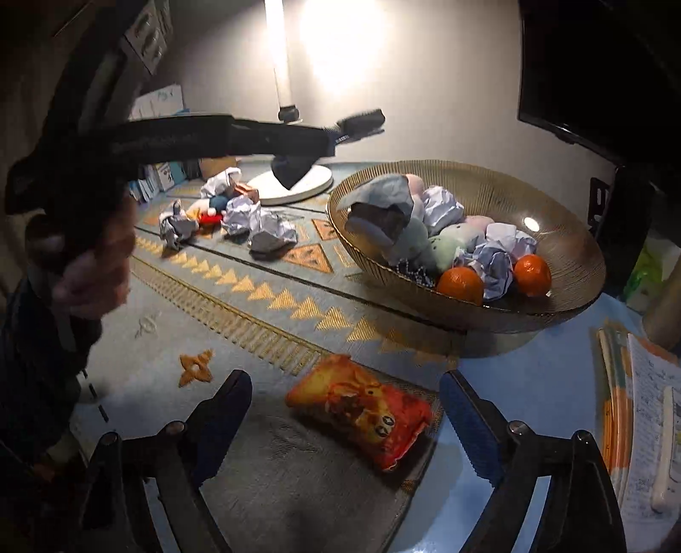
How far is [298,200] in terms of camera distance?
1.265 ft

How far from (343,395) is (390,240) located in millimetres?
135

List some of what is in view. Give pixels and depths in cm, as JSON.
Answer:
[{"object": "counter", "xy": [272, 463], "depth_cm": 13.8}, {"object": "snack bag", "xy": [361, 411], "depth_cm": 13.2}]

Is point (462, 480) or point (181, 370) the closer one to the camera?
point (462, 480)

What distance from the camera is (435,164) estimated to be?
11.60 inches

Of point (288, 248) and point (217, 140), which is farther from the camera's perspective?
point (288, 248)

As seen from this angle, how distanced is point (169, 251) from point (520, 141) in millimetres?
553

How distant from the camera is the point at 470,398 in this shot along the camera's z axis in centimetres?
8.5

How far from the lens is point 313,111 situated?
401mm

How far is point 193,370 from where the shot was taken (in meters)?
0.19

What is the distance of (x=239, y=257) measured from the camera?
0.29 meters

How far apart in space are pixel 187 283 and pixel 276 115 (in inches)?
15.97

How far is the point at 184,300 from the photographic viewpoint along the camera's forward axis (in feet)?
0.81

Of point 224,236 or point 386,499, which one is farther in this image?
point 224,236

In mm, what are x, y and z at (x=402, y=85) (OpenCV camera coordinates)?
(93, -338, 304)

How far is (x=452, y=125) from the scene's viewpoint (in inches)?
12.41

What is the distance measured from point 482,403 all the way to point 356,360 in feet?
0.38

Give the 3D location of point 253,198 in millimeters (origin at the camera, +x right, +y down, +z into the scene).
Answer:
(-129, -144, 343)
